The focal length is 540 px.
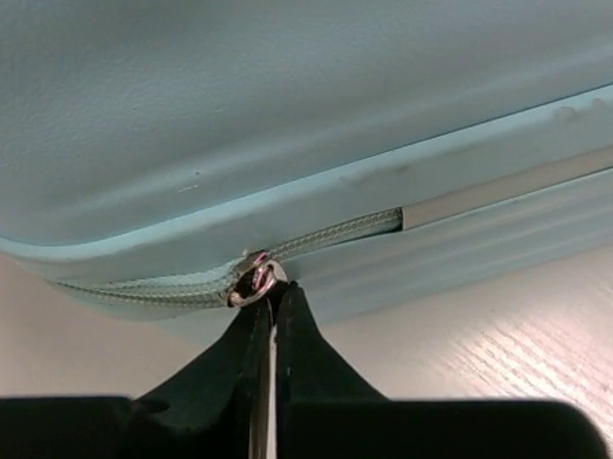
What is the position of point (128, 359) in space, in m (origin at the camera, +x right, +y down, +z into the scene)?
(-0.082, 0.060, 0.246)

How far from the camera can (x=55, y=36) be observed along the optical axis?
0.235 ft

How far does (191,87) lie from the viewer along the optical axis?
8.3cm

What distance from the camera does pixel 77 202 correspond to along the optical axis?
98 millimetres

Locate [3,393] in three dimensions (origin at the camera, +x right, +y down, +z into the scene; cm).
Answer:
(-14.0, 7.6, 24.5)

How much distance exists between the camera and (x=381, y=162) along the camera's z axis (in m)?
0.105

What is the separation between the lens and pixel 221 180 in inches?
3.99

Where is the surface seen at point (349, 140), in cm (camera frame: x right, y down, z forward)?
(0.8, -1.6, 10.1)

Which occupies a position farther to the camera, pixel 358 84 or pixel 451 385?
pixel 451 385

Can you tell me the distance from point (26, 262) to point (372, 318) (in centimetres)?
16.4

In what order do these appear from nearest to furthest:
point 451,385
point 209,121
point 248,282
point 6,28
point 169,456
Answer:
point 169,456, point 6,28, point 209,121, point 248,282, point 451,385

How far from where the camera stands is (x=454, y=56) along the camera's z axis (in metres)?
0.090

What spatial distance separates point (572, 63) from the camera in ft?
0.318

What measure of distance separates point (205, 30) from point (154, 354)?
198 millimetres

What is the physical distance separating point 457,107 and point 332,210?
0.105ft

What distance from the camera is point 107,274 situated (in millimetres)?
115

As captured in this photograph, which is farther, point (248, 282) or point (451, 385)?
point (451, 385)

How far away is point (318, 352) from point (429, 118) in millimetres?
47

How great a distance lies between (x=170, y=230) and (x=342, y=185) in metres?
0.035

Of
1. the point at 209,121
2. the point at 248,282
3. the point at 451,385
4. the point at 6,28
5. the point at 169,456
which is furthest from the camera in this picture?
the point at 451,385

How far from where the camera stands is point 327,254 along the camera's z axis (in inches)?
5.44

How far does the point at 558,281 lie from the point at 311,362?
18.8 centimetres

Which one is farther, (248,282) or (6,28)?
(248,282)
